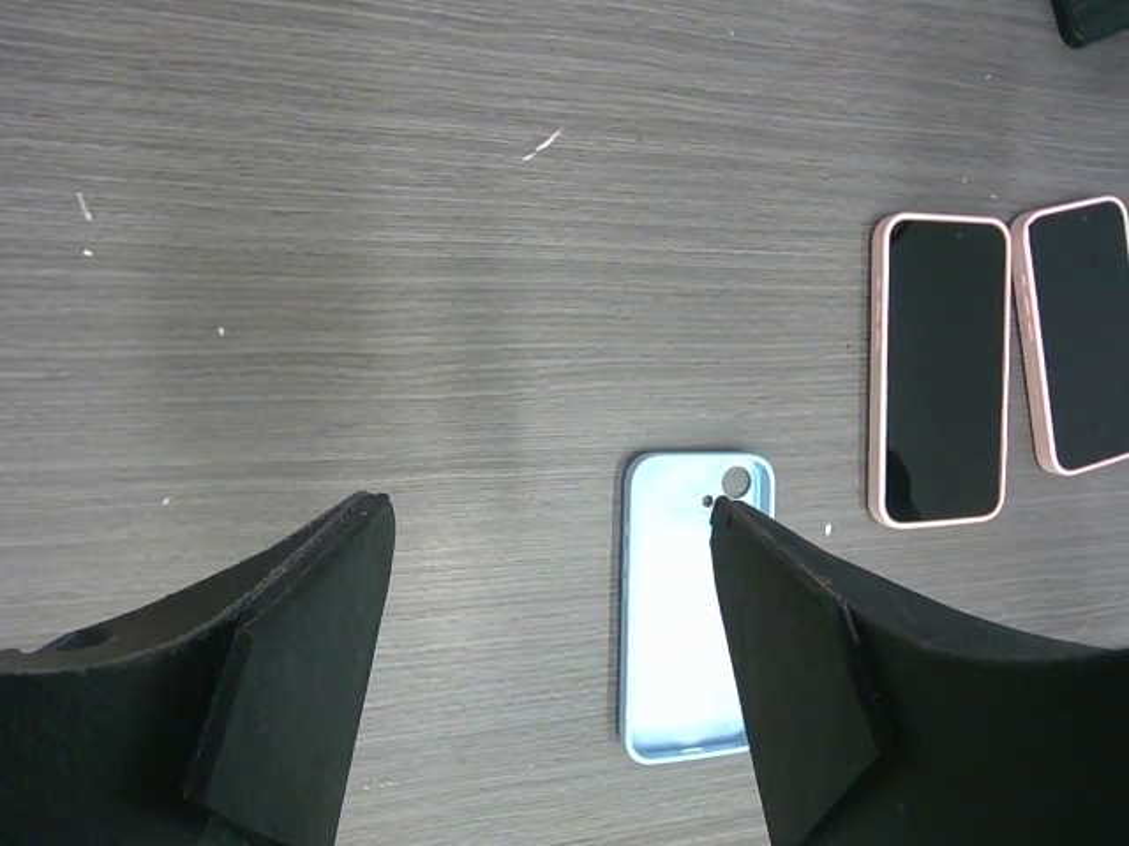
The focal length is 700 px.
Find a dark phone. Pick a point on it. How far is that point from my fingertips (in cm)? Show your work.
Where the fingertips would meet: at (550, 511), depth ~ 14.9 cm
Dark phone: at (1076, 245), depth ~ 38.1 cm
Forward = object depth - fingertip depth = 38.1 - 14.9 = 23.2 cm
Right of the fingertips ~ 28.7 cm
Down from the fingertips ~ -11.9 cm
Distance = sqrt(forward**2 + right**2 + down**2) = sqrt(23.2**2 + 28.7**2 + (-11.9)**2) = 38.8 cm
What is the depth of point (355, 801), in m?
0.308
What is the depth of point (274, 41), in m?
0.280
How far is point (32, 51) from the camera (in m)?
0.259
